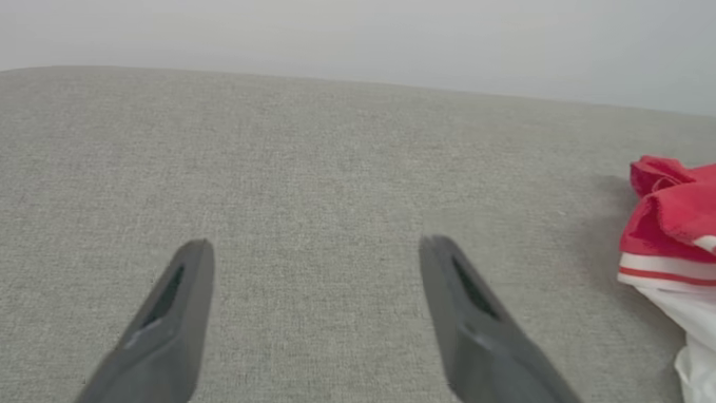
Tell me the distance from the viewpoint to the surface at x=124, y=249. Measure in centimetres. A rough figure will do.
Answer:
~27 centimetres
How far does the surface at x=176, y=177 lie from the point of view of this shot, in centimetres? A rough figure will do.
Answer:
~32 centimetres
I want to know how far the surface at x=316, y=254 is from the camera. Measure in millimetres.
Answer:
~282 millimetres
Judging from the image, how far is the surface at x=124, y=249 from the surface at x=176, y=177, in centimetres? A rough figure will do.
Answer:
~6 centimetres
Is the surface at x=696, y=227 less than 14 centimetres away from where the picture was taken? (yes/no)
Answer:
no
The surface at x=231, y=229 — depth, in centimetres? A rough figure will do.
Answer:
~29 centimetres
